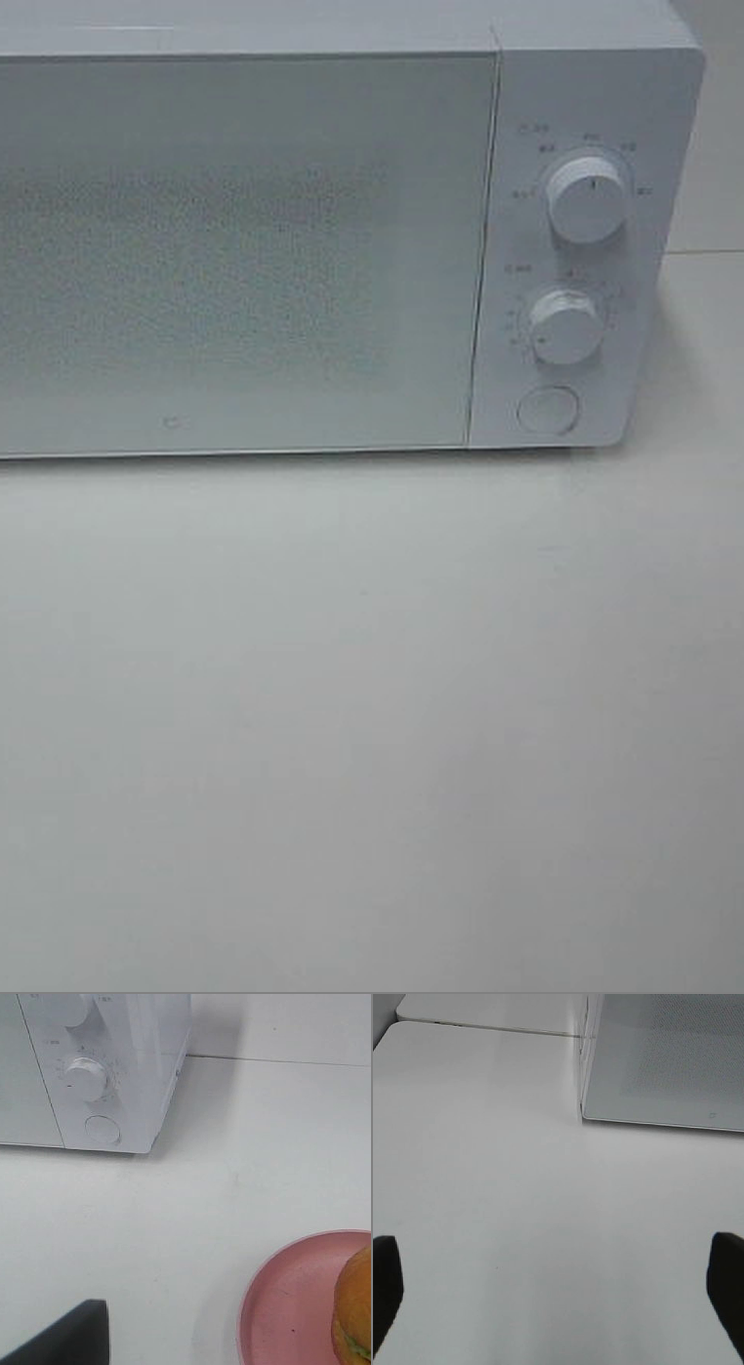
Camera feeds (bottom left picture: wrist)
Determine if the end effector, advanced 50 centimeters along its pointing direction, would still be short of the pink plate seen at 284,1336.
No

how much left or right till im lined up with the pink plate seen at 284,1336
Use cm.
Right 2.8 centimeters

